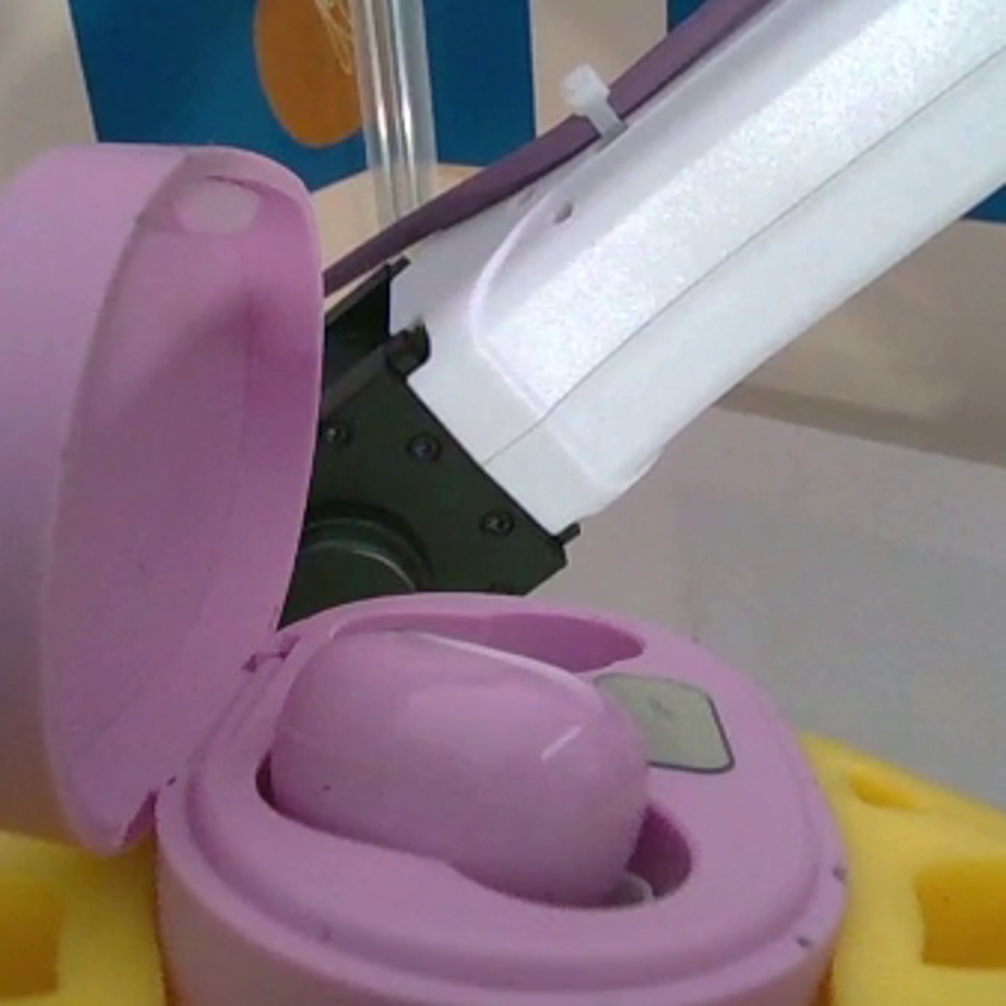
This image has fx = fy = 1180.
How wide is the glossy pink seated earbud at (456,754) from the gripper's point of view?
0.4 inches
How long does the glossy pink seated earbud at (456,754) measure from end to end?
0.8 inches
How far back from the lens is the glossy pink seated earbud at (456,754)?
2.3 inches
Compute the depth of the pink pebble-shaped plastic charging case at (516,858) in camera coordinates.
2.2 inches
